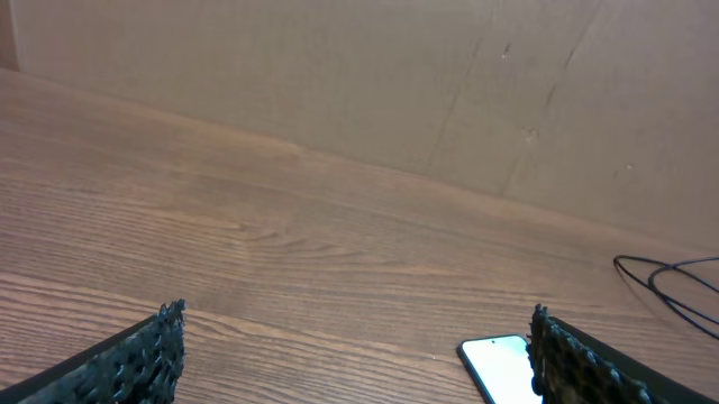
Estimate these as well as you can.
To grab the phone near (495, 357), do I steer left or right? Right
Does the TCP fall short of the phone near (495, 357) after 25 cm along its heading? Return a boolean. False
